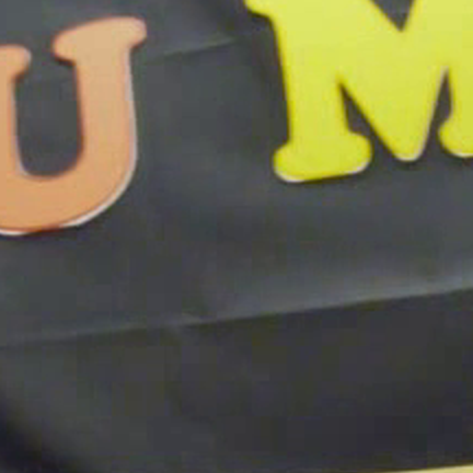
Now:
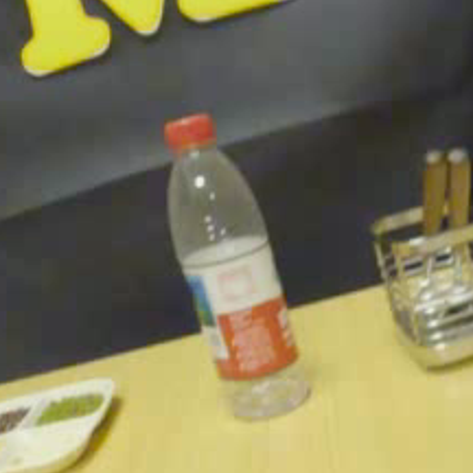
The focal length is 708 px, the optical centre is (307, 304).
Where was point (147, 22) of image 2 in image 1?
[409, 148]
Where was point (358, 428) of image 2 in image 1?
out of view
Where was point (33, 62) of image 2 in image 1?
[287, 167]
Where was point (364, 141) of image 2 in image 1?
out of view
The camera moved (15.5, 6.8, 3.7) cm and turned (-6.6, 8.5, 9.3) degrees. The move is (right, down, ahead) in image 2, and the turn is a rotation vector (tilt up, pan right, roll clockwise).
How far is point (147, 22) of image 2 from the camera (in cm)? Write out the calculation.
In image 1: (409, 148)
Lens distortion: too large to triangulate
Depth by eye ~ 77.9 cm
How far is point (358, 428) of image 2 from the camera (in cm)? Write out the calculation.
In image 1: out of view, so can't triangulate
Depth by eye ~ 44.5 cm
